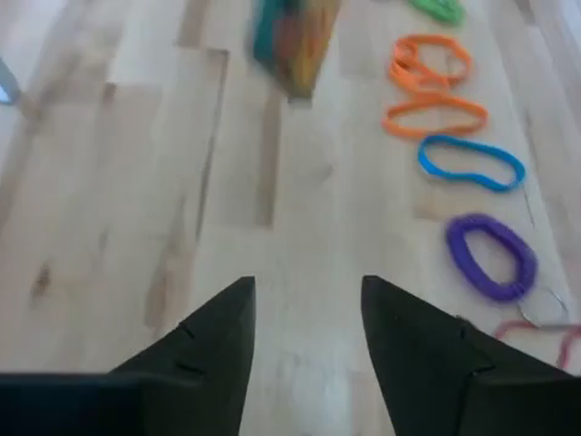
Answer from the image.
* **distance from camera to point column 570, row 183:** 0.272m
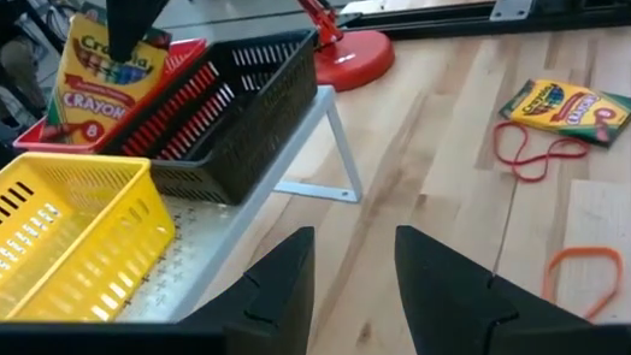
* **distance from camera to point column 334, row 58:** 0.625m
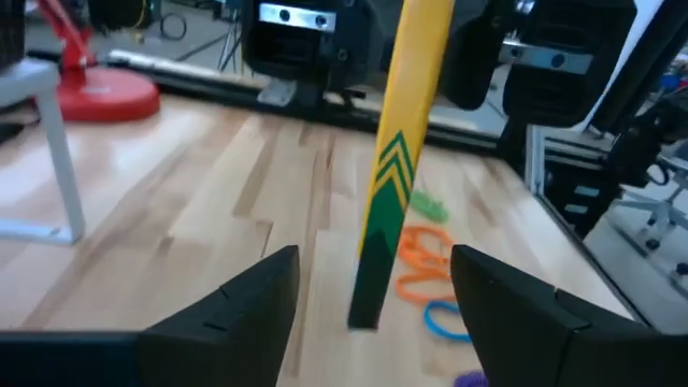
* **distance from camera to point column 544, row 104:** 0.180m
